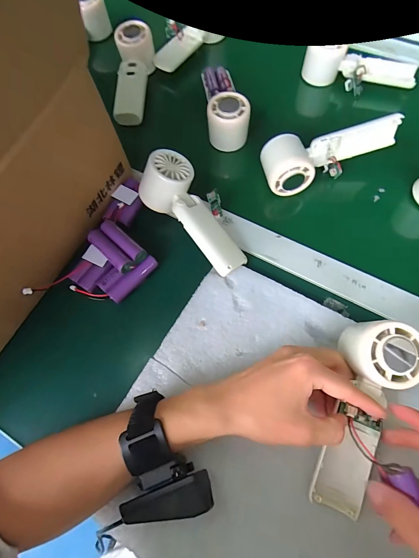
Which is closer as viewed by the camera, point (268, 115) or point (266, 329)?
point (266, 329)

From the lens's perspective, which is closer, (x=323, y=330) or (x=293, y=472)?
(x=293, y=472)

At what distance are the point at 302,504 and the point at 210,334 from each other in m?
0.17

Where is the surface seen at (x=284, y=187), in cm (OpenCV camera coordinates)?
(9.5, -11.7, 39.0)

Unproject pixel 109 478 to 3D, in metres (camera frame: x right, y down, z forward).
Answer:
(-0.080, 0.160, 0.246)

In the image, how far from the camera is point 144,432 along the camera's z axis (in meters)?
0.24

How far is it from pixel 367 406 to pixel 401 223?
0.30 metres

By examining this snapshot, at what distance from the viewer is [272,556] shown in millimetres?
250

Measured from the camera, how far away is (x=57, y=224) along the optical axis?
0.32 m

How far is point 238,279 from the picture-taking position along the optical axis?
35.0cm

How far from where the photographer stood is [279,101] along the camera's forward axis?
2.049 ft

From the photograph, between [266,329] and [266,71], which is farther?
[266,71]

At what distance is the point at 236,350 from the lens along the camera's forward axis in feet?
1.05

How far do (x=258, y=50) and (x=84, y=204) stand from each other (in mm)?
478

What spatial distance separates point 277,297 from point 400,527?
0.20m

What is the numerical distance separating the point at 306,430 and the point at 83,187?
31.6cm

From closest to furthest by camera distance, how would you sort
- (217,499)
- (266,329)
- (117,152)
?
(217,499) < (266,329) < (117,152)

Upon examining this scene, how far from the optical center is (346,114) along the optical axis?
505 millimetres

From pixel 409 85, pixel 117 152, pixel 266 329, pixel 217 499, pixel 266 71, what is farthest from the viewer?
pixel 266 71

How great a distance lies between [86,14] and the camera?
0.52m

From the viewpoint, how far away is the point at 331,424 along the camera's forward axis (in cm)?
24.1

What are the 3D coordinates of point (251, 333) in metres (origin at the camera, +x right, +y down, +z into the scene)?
(0.044, 0.058, 0.325)
